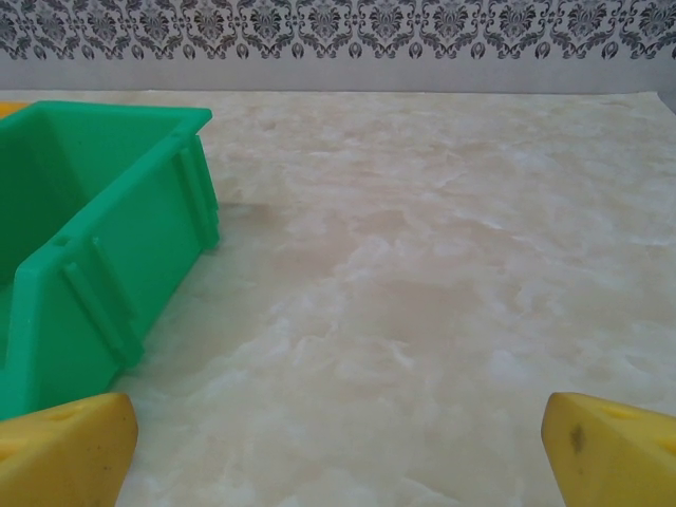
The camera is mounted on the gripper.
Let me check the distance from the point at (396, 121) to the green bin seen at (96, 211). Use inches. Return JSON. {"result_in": 11.4}
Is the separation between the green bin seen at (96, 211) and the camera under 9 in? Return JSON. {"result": true}
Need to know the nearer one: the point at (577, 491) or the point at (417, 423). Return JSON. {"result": "point at (577, 491)"}
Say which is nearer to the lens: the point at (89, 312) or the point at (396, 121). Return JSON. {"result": "point at (89, 312)"}
